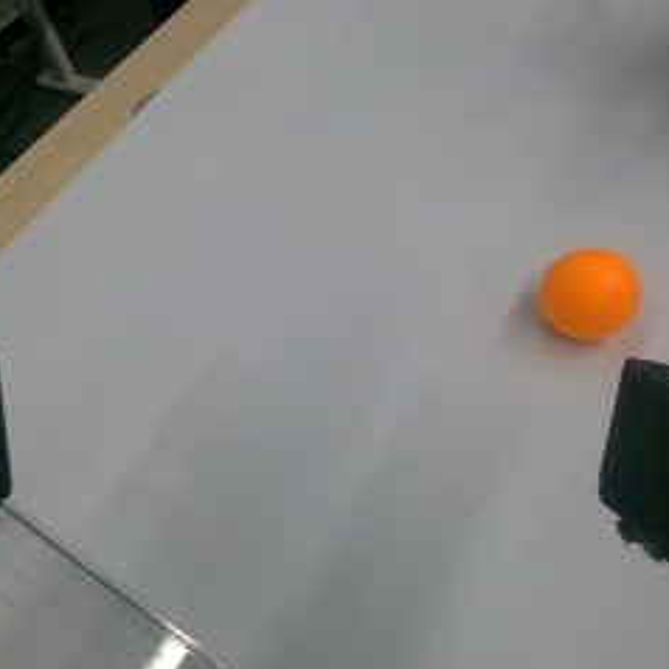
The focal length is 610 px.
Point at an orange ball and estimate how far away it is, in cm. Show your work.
Pixel: (591, 290)
Edges: (590, 248), (590, 338)
Apparent size = 338 - 248 = 90 px
Real size: about 3.9 cm
Distance = focal length * real size / apparent size = 610 * 3.9 / 90 = 26.4 cm
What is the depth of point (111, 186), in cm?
42.3
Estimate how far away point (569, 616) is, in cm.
21.9
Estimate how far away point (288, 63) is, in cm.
46.4
